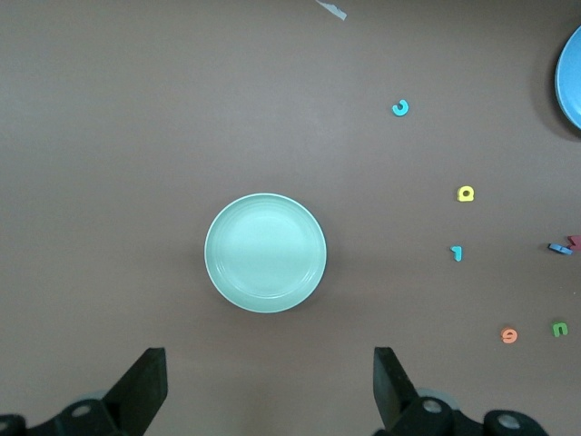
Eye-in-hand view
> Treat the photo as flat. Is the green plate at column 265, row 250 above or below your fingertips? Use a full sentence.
In the photo, the green plate at column 265, row 250 is above the fingertips.
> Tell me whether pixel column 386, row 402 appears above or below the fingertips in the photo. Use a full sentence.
Pixel column 386, row 402 appears below the fingertips in the photo.
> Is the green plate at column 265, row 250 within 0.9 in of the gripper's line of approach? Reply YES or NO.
NO
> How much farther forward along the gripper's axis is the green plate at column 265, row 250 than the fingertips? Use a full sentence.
The approach depth from the fingertips to the green plate at column 265, row 250 is about 42.6 cm.
